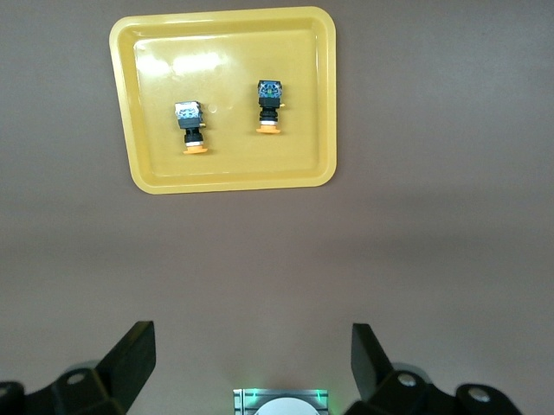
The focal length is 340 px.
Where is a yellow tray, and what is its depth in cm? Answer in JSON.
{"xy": [209, 58], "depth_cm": 52.3}
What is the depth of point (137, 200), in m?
0.58
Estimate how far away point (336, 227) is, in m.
0.60
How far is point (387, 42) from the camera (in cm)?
51.6
